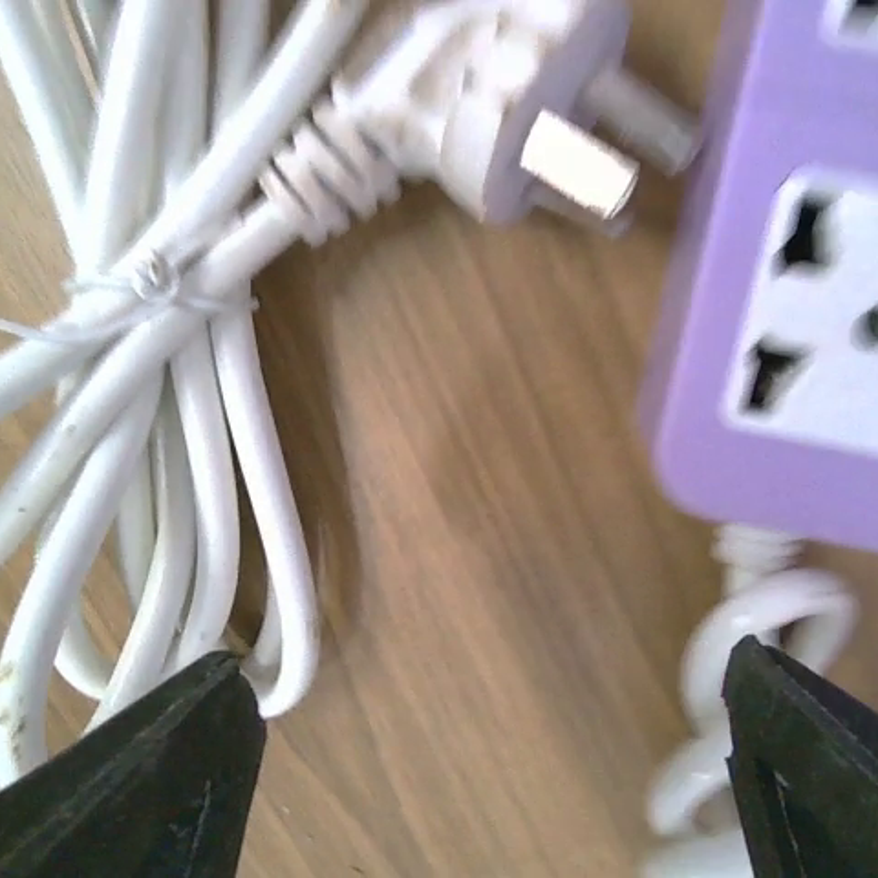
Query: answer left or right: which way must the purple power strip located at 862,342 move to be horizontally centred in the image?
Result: Left
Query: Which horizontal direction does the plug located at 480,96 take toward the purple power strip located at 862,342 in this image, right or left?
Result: Right
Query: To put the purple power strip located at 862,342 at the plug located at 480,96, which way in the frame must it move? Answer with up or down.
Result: Up
